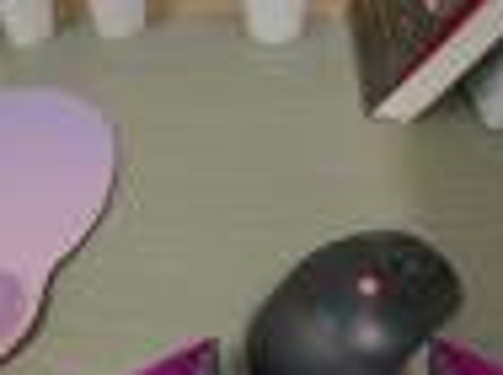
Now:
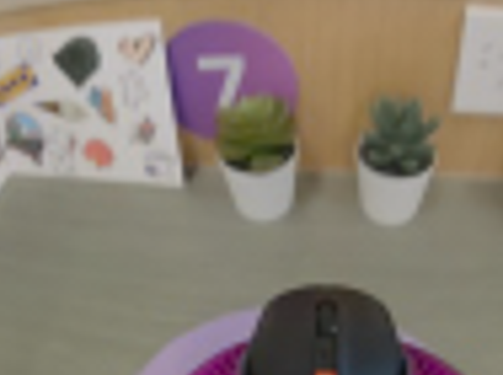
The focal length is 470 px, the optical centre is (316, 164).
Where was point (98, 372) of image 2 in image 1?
out of view
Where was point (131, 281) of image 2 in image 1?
out of view
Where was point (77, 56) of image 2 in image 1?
out of view
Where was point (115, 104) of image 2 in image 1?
out of view
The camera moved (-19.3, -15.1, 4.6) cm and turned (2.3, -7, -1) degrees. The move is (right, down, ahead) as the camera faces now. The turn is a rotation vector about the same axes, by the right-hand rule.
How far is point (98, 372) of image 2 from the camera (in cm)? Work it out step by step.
Same point in image 1: out of view, so can't triangulate
Depth ≈ 27.6 cm
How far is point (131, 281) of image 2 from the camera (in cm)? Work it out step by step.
Same point in image 1: out of view, so can't triangulate
Depth ≈ 33.5 cm
